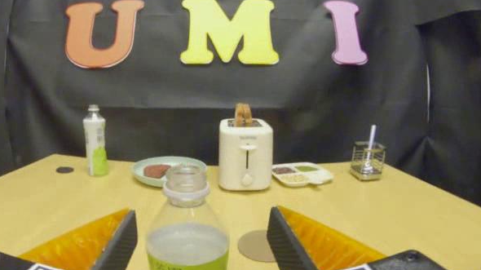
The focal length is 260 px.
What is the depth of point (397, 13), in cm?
85.5
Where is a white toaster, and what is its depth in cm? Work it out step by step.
Location: (244, 141)
Endpoints: (219, 154), (272, 154)
Span in the image = 272 - 219 = 53 px
True span: about 12.0 cm
Depth = focal length * true span / span in the image = 260 * 12.0 / 53 = 58.9 cm
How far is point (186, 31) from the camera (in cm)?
87.4
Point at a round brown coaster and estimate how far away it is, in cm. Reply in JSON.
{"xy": [252, 245], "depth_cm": 33.3}
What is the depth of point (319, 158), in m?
0.868
